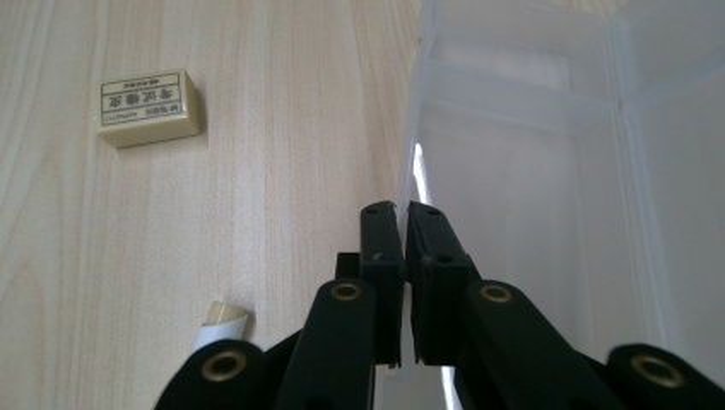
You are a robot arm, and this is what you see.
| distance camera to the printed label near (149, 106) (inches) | 5 |
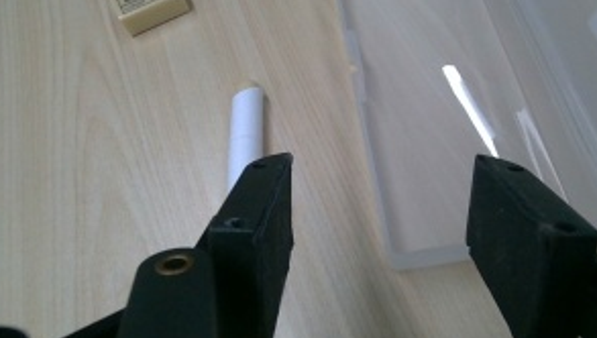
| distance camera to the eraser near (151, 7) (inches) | 8 |
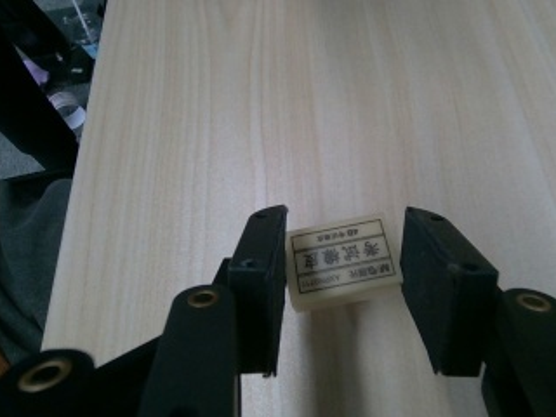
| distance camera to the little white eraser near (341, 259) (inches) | 5 |
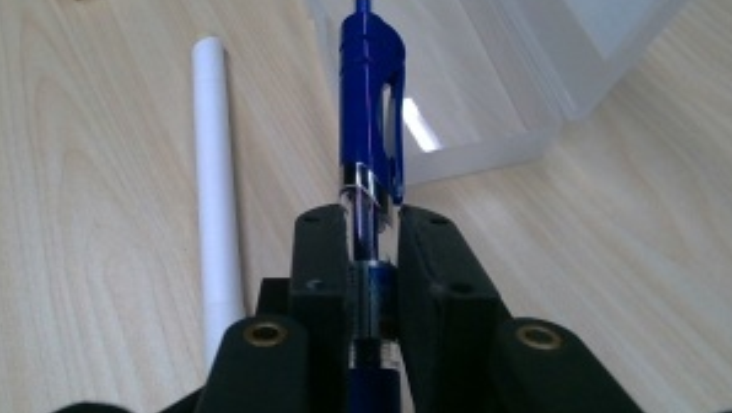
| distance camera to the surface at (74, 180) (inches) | 7 |
